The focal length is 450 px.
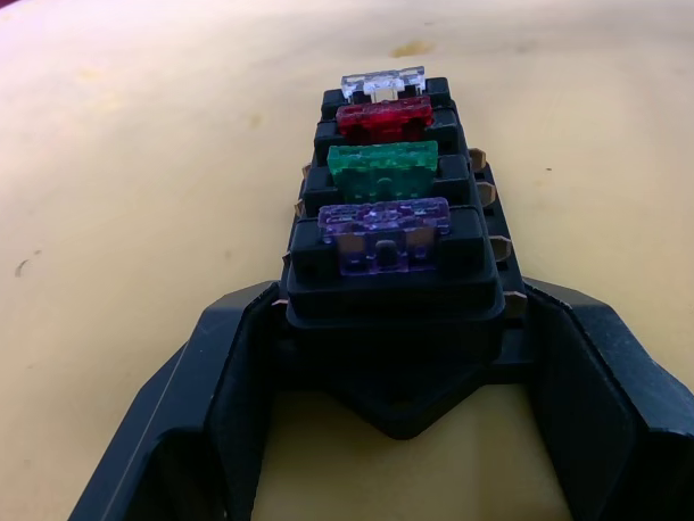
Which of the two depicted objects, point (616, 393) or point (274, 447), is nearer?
point (616, 393)

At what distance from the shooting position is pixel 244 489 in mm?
69

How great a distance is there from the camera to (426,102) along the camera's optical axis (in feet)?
0.389

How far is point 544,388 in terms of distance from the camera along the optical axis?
0.078 m

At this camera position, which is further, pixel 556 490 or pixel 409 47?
pixel 409 47

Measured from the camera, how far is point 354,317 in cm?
8.0

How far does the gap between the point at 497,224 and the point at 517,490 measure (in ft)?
0.182

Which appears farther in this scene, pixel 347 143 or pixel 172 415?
pixel 347 143

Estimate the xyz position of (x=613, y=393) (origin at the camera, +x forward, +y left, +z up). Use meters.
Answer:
(0.060, -0.036, -0.018)

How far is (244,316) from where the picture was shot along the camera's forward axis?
7.7 cm

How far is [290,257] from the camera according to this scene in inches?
3.18

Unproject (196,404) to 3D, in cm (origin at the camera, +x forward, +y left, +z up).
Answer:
(6.1, 2.0, -1.9)

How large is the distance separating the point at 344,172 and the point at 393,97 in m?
0.048

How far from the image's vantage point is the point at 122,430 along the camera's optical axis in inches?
2.35

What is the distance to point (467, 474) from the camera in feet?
0.270

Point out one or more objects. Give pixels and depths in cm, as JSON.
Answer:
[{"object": "fuse box", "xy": [387, 271], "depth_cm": 8.0}]

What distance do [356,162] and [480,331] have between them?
44 millimetres

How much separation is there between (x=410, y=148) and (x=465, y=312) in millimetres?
40
